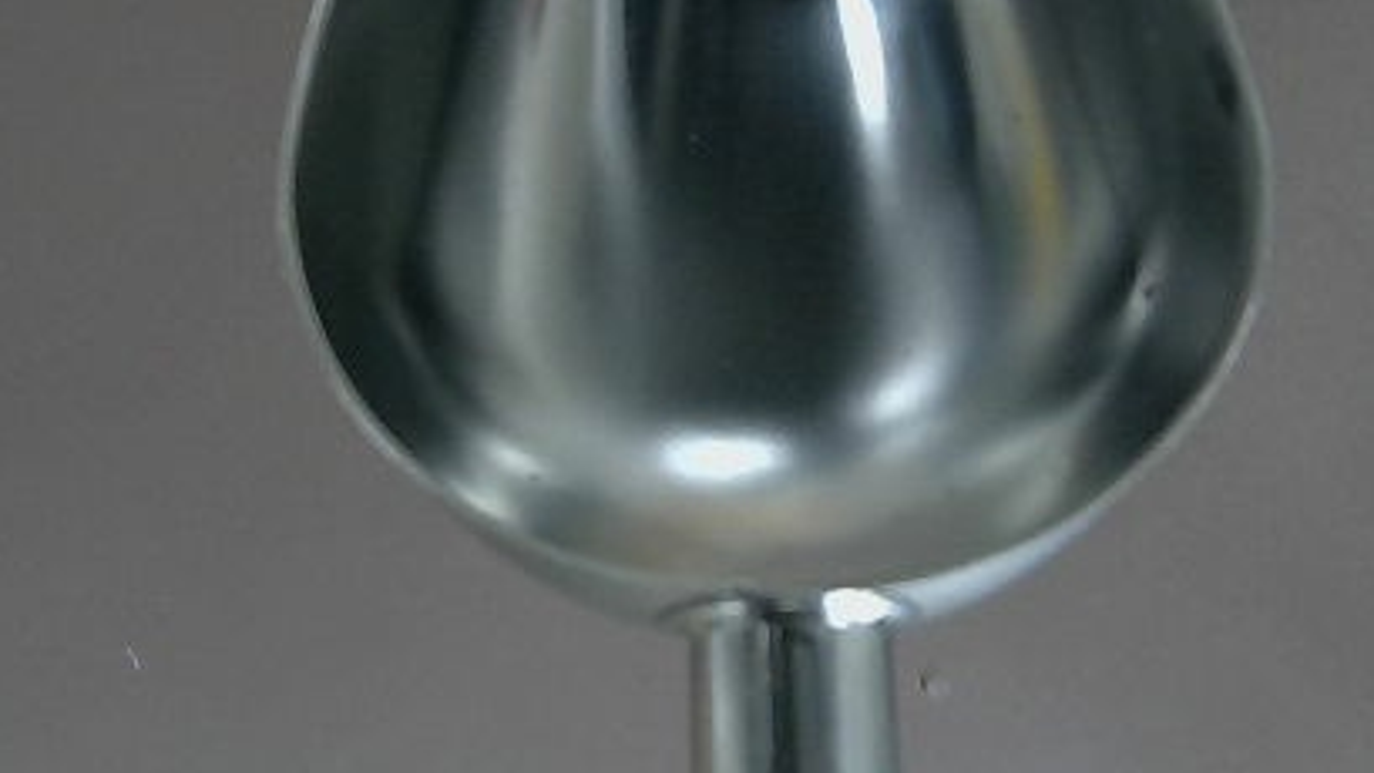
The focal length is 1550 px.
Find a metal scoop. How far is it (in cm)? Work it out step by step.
Location: (774, 173)
Edge pixels: (354, 399), (1197, 399)
Size in the image = 1197 - 354 = 843 px
True size ≈ 8.2 cm
Distance from the camera = focal length * true size / size in the image = 1550 * 8.2 / 843 = 15.1 cm
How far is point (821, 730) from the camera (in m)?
0.11
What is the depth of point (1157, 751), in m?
0.40
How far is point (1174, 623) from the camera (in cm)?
39.9
